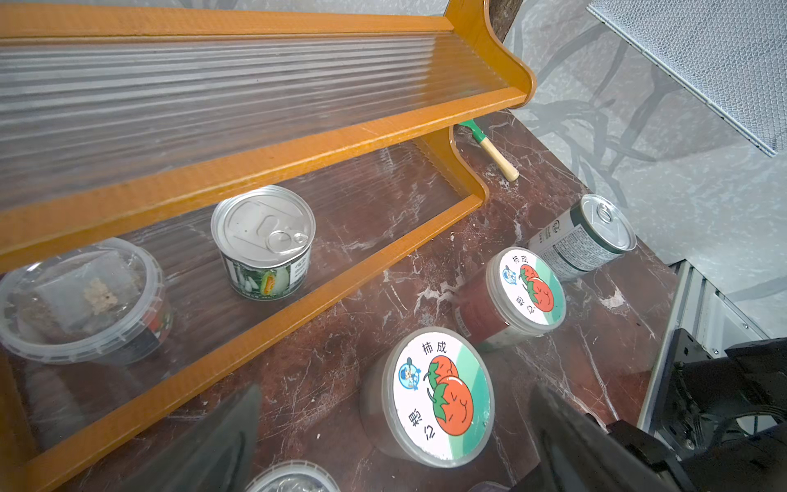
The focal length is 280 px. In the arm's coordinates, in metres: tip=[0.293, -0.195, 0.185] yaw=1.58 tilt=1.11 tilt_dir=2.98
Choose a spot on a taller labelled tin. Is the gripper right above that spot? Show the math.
Taller labelled tin: pixel (263, 224)
Spot straight below the gripper: (325, 430)
Error right in the picture ≈ -0.077 m
Error up in the picture ≈ 0.126 m
Picture right, in the arm's axes = (cos(yaw), sin(yaw)) = (cos(1.58), sin(1.58)) = (-0.009, 1.000)
Picture up, in the arm's axes = (-sin(yaw), cos(yaw)) = (-1.000, -0.009)
Move = error right × picture right + error up × picture up = -0.077 × (-0.009, 1.000) + 0.126 × (-1.000, -0.009) = (-0.125, -0.078) m
Goal = tip + move = (0.293, -0.195) + (-0.125, -0.078) = (0.168, -0.273) m
Length of the move = √((-0.125)² + (-0.078)²) = 0.147 m
Lined up (within 0.02 m)? 0.147 ≥ 0.02, so no
